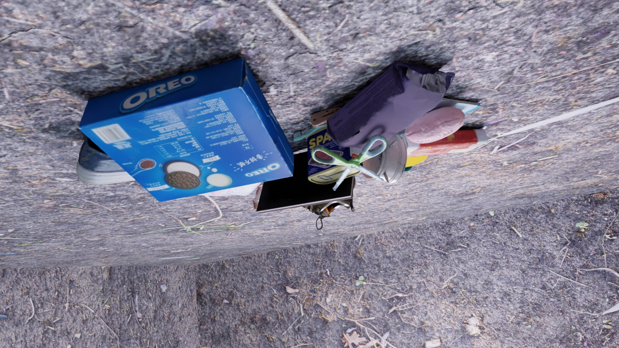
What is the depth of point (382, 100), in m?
0.66
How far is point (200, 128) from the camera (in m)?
0.61
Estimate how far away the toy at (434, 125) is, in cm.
80.3
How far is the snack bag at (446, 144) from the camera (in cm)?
94.5
